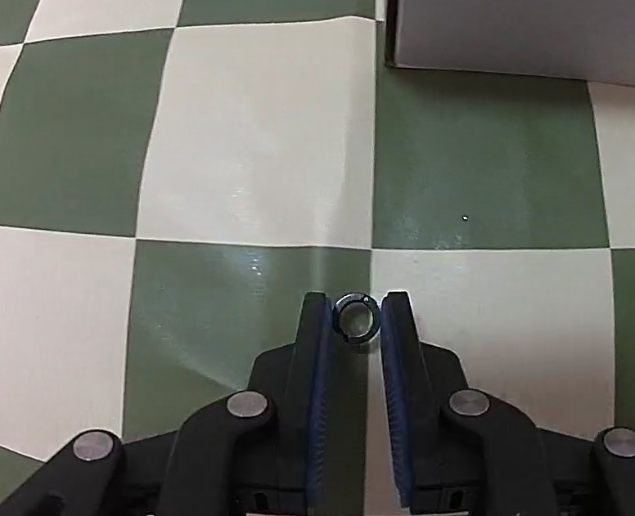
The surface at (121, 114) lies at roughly 16.2 centimetres from the camera.
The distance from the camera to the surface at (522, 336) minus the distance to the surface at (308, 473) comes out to 6.5 centimetres.
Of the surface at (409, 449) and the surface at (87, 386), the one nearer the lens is the surface at (409, 449).
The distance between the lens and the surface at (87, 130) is 16.3 centimetres.
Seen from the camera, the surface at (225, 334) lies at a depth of 14.6 centimetres.
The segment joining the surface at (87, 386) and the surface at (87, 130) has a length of 8.8 centimetres.
